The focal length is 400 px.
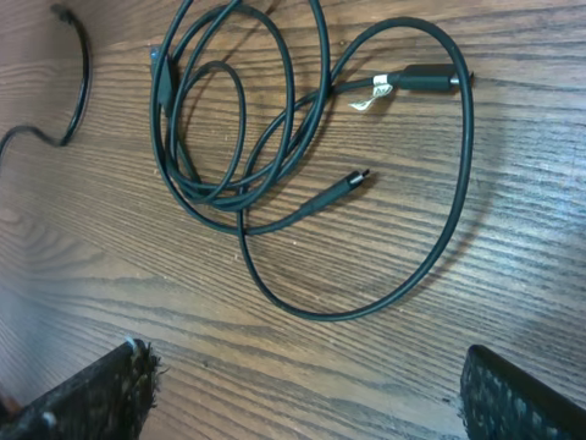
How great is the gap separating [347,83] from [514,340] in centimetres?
12.5

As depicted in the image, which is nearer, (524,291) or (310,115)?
(524,291)

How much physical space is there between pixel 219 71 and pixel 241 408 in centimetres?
19.6

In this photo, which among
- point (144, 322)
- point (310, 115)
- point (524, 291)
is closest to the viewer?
point (524, 291)

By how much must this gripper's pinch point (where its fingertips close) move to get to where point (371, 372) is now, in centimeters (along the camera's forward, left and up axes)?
(7.6, -2.9, -3.2)

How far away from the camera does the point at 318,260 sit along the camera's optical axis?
191 millimetres

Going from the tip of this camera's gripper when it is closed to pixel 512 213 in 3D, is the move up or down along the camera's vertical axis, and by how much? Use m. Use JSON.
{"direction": "up", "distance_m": 0.037}

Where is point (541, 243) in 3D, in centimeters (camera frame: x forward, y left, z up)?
(13.3, -8.6, -0.8)

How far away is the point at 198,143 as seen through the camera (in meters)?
0.251

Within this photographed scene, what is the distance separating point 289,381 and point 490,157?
0.140 m

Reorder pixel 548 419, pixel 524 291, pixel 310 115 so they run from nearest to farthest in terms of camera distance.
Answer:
pixel 548 419
pixel 524 291
pixel 310 115

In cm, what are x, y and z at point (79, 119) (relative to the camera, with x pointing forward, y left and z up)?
(35.5, 18.6, 8.8)

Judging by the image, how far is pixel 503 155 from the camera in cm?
14.1

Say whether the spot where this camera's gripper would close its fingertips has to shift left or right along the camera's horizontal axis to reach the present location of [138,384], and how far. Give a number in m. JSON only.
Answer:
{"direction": "left", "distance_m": 0.038}

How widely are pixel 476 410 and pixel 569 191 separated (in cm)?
8.5

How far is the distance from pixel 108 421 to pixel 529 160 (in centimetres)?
14.5

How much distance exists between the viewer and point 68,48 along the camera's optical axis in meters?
0.376

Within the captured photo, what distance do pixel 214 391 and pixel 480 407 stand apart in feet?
0.595

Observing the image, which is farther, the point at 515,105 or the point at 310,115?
the point at 310,115

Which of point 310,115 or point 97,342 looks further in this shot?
point 97,342

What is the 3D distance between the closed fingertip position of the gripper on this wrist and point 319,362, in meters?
0.099

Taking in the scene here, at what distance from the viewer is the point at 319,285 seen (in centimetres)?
19.0

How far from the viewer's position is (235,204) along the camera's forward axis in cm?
21.5

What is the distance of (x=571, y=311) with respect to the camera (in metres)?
0.126

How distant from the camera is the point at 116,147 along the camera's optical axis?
0.314 meters

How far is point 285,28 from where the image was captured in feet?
0.691

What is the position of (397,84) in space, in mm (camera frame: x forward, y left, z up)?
(162, -44, 56)
